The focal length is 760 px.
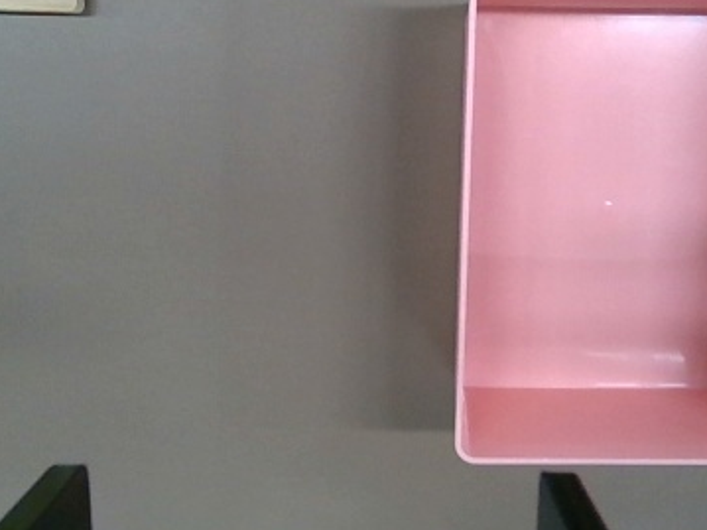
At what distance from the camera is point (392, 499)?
0.650m

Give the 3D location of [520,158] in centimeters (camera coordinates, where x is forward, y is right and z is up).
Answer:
(57.0, 12.6, 8.1)

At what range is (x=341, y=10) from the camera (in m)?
0.545

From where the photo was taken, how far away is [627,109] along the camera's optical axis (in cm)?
55.7

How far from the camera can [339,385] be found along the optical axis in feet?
2.046

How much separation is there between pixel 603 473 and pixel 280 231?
0.333 metres

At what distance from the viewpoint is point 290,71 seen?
55.9 cm

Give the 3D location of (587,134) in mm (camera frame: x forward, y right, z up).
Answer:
(564, 176, 98)

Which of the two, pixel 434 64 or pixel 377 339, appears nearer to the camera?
pixel 434 64

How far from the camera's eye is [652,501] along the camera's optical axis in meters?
0.643

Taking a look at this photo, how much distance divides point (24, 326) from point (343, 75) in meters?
0.323

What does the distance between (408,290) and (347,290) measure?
1.88 inches

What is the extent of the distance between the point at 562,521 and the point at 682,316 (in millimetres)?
519

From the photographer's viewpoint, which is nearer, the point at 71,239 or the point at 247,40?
the point at 247,40

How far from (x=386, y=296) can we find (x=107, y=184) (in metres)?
0.232

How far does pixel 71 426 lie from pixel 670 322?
49.1cm

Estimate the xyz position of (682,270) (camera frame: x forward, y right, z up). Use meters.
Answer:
(0.589, 0.257, -0.004)

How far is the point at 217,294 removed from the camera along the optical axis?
23.87 inches

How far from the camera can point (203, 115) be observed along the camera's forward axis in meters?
0.569

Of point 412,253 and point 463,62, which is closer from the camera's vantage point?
point 463,62

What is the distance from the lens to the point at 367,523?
0.657m
